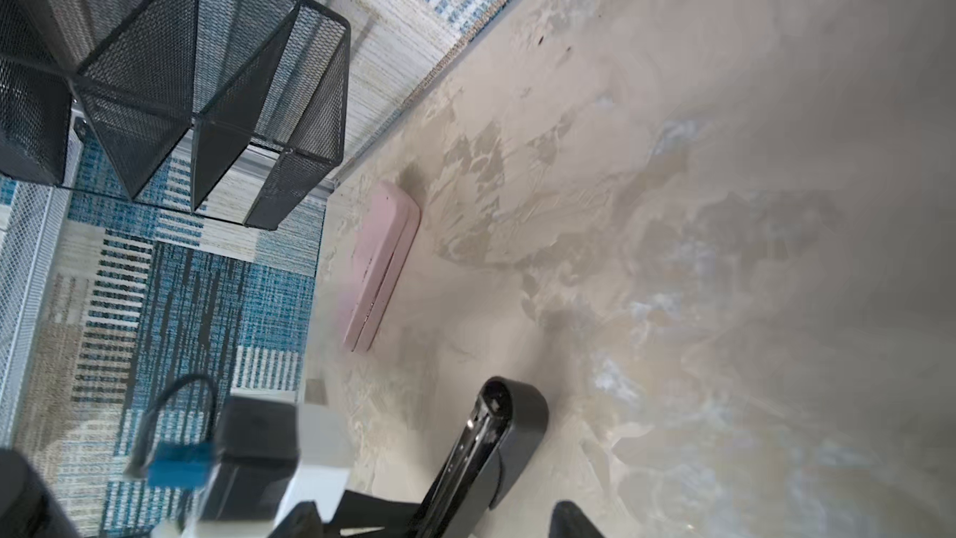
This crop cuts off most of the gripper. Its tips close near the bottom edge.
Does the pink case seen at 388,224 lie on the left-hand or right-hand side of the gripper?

Left.

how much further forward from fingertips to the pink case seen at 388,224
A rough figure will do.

10in.

